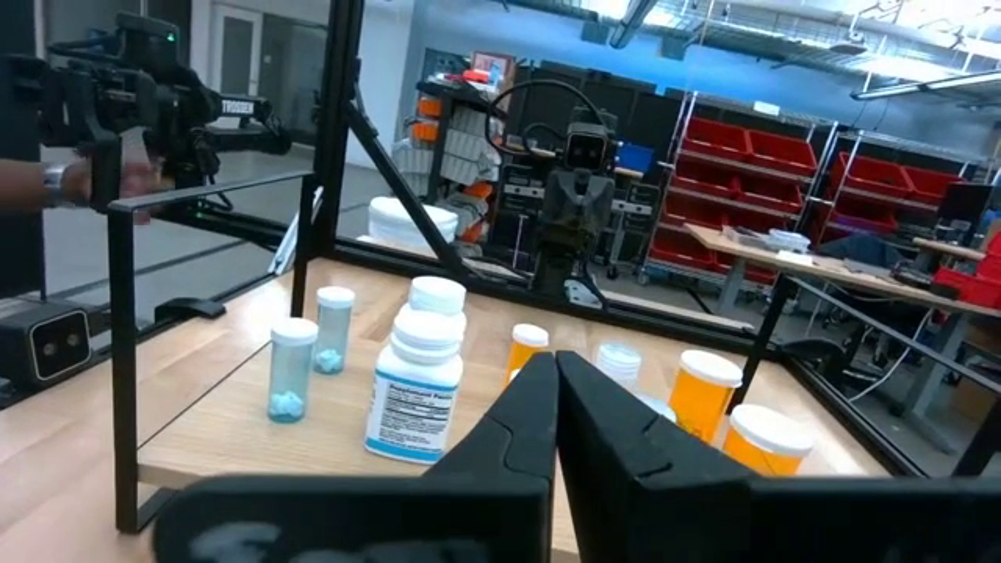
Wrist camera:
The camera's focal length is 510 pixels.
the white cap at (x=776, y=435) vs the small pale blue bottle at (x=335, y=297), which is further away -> the small pale blue bottle
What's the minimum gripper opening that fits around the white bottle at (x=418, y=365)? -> about 4.7 centimetres
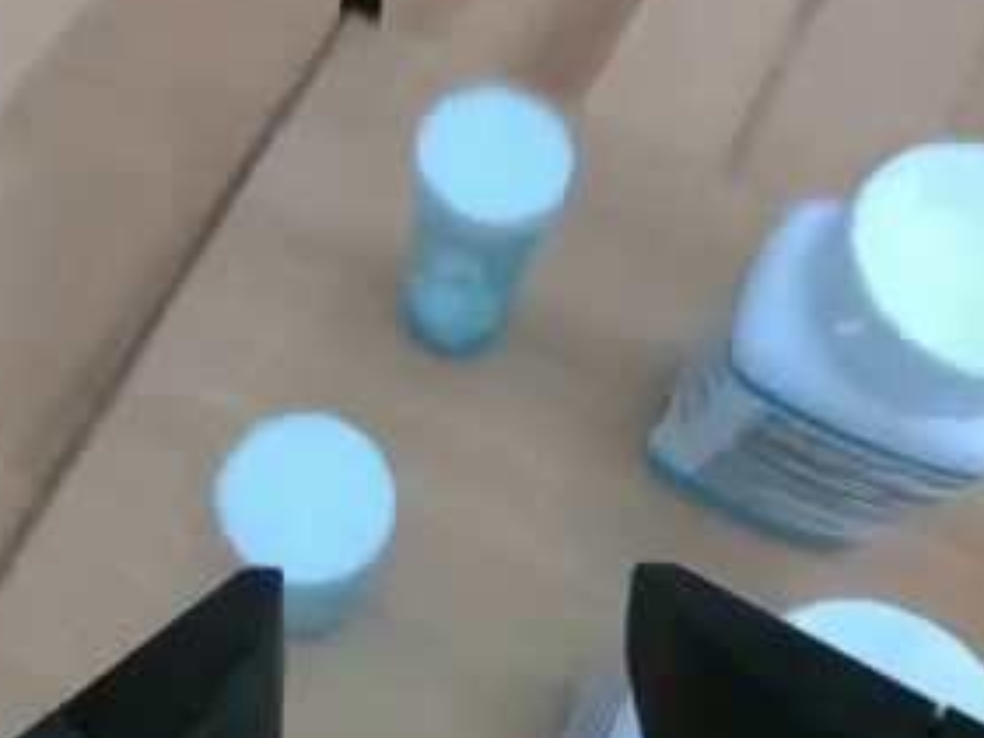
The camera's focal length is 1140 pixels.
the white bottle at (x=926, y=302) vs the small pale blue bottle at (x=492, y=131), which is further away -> the small pale blue bottle
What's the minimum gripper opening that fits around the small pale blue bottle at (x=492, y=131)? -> about 2.3 centimetres
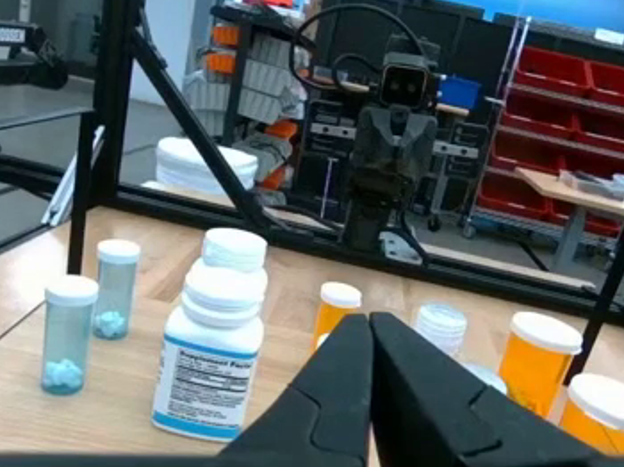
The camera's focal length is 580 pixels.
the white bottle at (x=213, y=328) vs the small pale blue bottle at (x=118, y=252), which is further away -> the small pale blue bottle
